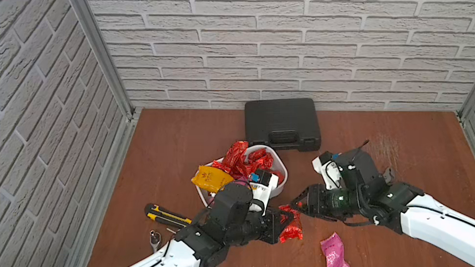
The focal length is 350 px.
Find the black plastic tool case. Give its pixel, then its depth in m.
(273, 123), 1.177 m
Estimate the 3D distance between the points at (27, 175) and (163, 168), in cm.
36.7
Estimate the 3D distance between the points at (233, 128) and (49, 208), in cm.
55.8
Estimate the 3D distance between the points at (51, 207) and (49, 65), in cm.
34.2
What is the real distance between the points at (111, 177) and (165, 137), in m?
0.20
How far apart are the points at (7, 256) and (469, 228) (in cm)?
86.0
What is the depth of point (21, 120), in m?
0.75
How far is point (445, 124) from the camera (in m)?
1.21
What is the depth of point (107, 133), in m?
1.14
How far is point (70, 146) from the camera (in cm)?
93.1
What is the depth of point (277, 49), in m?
1.08
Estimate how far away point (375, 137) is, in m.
1.17
